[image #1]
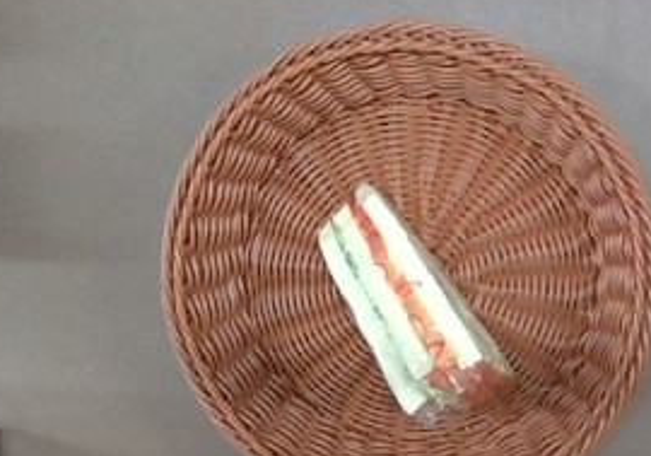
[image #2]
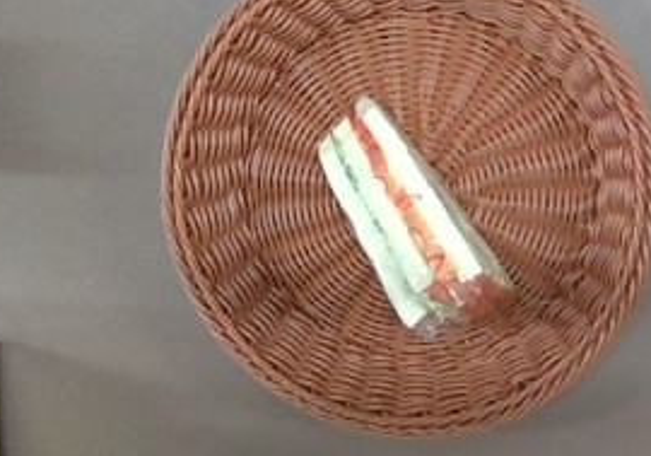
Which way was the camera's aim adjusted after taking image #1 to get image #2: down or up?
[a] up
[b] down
b

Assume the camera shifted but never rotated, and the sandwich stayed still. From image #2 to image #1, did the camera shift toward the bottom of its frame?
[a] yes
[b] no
b

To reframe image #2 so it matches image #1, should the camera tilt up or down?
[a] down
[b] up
b

